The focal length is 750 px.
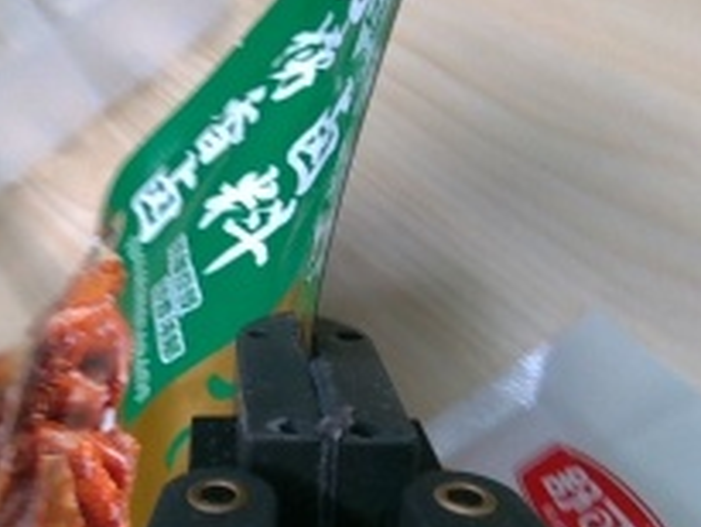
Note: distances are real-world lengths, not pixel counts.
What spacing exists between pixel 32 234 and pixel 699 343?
0.24 meters

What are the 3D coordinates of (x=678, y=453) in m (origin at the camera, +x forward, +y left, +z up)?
(0.190, -0.077, -0.046)

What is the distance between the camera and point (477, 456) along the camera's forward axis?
0.20m

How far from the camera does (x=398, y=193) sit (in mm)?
267

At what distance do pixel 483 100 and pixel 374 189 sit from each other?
0.170 feet

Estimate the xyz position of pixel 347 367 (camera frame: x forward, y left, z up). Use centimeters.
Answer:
(9.2, 0.1, -1.3)

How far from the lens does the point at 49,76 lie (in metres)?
0.29

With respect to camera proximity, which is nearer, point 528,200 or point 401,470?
point 401,470

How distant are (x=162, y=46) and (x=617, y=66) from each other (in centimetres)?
18.3

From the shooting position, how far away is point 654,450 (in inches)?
7.58

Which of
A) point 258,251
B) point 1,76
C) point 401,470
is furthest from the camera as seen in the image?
point 1,76

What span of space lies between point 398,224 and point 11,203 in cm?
17.3

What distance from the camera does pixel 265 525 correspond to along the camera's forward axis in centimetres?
6.4

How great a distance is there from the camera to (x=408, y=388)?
0.22m

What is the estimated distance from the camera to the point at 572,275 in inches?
9.22

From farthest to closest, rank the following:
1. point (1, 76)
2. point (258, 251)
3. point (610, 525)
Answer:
point (1, 76) > point (610, 525) > point (258, 251)

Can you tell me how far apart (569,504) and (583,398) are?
0.110ft

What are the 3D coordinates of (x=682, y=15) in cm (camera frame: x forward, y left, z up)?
(28.7, -11.2, 8.5)

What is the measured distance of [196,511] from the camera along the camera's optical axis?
0.07m

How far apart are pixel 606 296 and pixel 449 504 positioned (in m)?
0.17

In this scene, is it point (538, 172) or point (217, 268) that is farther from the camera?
point (538, 172)

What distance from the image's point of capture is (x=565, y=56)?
0.29 metres

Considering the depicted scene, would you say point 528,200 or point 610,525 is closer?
point 610,525
